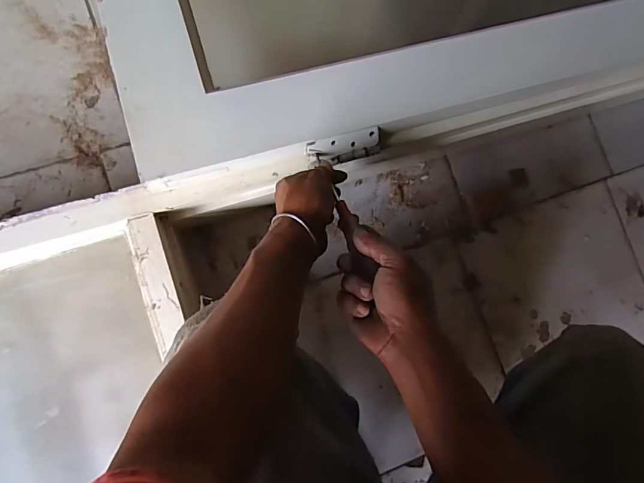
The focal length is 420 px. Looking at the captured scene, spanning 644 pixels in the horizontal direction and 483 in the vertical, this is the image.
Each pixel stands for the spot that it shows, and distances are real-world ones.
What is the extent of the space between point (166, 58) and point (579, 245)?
2.373 feet

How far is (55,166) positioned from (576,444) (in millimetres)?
730

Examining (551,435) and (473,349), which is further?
(473,349)

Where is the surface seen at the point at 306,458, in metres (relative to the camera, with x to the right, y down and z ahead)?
(-0.013, 0.190, 0.369)

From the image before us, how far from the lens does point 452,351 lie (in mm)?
374

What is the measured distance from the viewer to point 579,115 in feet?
2.533

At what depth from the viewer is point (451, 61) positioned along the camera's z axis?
619 millimetres

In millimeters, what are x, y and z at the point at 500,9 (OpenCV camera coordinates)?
(708, -918, 1663)

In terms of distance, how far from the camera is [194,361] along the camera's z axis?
320 mm

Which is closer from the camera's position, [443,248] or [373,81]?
[373,81]

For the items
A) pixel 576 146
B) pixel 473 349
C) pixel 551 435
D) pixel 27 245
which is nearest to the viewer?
pixel 551 435

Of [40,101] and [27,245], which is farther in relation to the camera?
[40,101]

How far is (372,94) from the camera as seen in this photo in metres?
0.610

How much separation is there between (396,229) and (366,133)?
0.207 m

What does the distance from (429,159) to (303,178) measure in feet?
1.154

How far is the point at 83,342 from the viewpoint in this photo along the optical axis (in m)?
0.536

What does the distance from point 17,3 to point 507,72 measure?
75.4 centimetres

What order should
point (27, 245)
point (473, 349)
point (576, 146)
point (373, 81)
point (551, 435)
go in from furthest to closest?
point (576, 146), point (473, 349), point (373, 81), point (27, 245), point (551, 435)

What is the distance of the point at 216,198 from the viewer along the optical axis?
1.821 ft

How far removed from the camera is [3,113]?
2.094 feet

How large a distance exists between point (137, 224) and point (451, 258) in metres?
0.486

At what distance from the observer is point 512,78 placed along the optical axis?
0.632 m

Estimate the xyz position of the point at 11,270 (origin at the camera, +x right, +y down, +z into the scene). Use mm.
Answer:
(-381, 36, 521)
